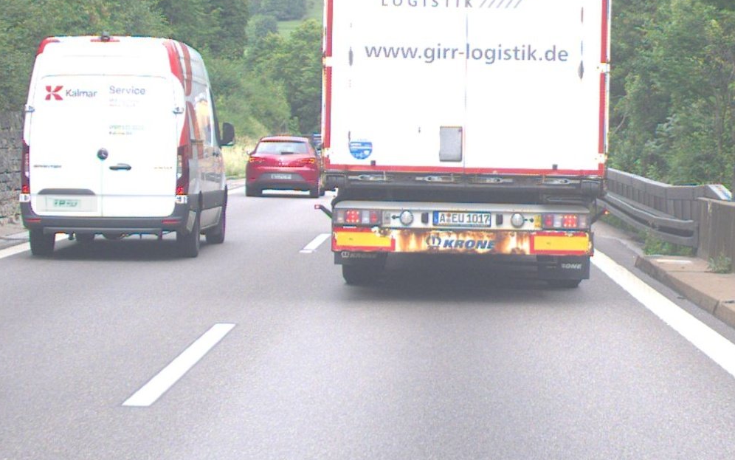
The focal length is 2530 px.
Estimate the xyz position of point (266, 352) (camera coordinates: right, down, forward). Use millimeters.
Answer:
(-692, 834, 17392)

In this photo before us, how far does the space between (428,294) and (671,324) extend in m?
3.86

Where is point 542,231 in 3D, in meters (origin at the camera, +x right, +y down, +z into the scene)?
(1.52, 0.01, 21.97)

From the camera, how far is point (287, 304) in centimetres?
2207

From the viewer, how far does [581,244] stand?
21904mm

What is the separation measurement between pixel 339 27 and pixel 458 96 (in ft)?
3.93

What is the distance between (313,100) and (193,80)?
6.61 m

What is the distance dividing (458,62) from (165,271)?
6.00 meters

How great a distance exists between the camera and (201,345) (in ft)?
58.4

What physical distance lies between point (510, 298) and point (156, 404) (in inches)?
377

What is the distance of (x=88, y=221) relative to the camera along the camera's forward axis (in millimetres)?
28142

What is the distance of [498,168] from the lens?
71.1 ft

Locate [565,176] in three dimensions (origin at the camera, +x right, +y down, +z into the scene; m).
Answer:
(1.70, -0.46, 21.72)

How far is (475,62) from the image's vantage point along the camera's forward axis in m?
21.7

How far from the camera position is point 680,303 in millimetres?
22914

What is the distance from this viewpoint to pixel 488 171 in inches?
856

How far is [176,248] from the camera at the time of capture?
31.3m
